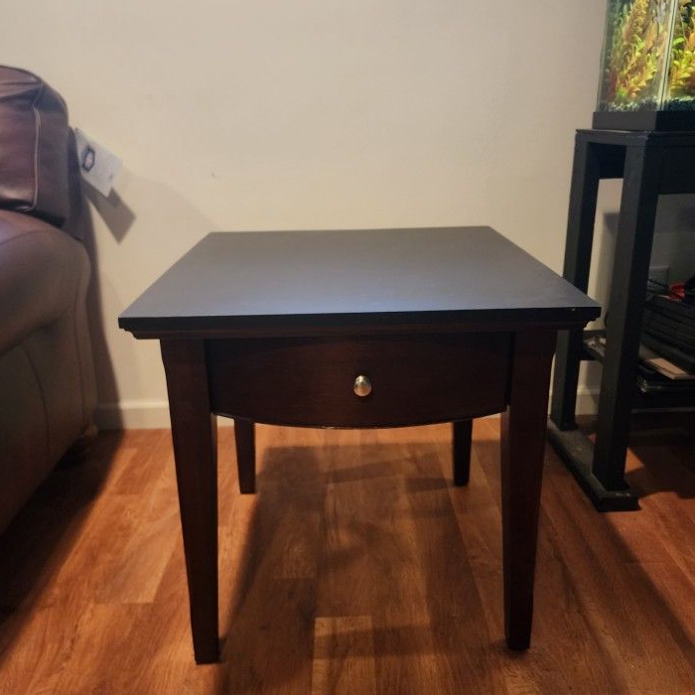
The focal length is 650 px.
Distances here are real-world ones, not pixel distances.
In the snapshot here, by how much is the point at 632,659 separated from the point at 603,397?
0.45 m

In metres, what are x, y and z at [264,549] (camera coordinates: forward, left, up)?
(1.07, 0.14, -0.33)

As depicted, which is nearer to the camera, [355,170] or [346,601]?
[346,601]

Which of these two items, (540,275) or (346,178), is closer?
(540,275)

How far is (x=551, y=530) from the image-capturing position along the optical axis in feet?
3.60

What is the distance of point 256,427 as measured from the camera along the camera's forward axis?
147 cm

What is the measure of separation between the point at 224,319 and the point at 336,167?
2.45 feet

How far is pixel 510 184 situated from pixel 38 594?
114cm

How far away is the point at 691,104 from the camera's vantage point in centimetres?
97

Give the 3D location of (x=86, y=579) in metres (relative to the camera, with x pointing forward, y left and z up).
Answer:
(1.00, 0.41, -0.36)

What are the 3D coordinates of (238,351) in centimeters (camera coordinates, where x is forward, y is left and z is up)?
(71, 12, -1)

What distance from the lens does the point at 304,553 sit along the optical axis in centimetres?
106

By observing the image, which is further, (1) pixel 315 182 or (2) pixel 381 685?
(1) pixel 315 182

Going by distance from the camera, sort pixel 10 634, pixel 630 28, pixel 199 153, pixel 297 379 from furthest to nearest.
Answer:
1. pixel 199 153
2. pixel 630 28
3. pixel 10 634
4. pixel 297 379

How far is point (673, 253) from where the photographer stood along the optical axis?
1.40 m

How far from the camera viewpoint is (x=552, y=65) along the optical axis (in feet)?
4.15

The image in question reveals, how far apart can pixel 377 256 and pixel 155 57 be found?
2.20 ft

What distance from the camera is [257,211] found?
4.43ft

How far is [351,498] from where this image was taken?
3.95 ft

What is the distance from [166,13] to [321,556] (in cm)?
103

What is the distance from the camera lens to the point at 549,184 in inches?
52.9

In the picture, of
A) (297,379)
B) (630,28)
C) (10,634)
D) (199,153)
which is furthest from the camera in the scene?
(199,153)

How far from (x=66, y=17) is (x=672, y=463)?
1462 millimetres
